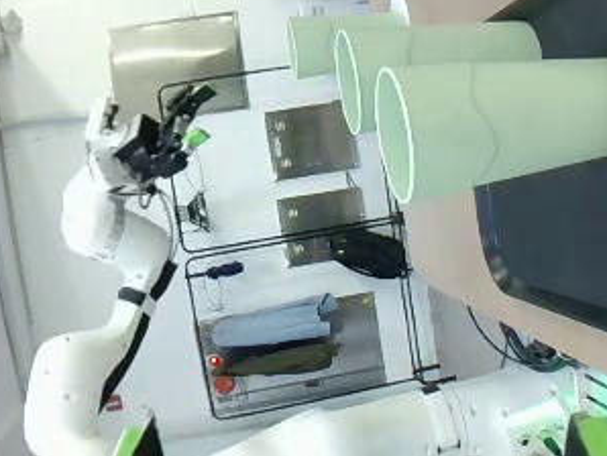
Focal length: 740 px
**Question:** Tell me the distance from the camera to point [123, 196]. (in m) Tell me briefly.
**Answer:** Depth: 1.09 meters.

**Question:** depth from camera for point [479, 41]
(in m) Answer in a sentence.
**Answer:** It's about 0.56 meters away.

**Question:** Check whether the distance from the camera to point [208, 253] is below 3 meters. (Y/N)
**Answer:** N

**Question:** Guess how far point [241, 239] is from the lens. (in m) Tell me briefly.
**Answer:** 4.34 meters from the camera.

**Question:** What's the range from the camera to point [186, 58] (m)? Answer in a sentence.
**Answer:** The depth is 4.31 meters.

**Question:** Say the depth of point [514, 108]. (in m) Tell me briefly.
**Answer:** Approximately 0.42 meters.

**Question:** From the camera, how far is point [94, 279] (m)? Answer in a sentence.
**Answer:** I'd say 4.33 meters.

